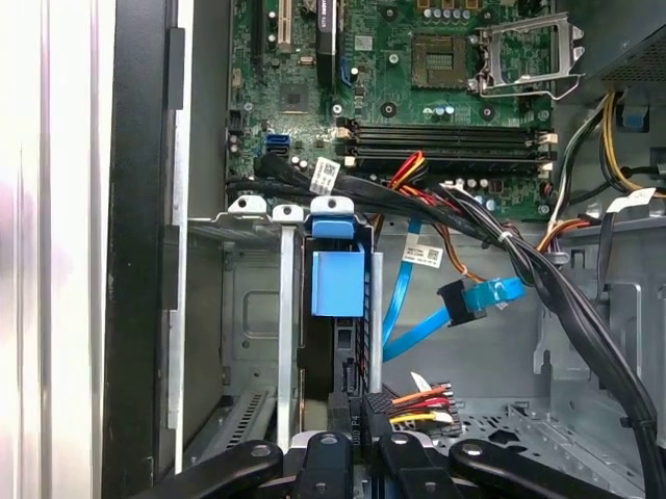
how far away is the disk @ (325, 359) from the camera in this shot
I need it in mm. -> 170 mm.
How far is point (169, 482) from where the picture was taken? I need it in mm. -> 91 mm.
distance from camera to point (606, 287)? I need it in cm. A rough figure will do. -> 25 cm.
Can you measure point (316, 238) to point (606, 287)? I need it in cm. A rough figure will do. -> 19 cm.
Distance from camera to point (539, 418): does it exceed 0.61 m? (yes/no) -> No.
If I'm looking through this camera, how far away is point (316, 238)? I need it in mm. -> 170 mm.
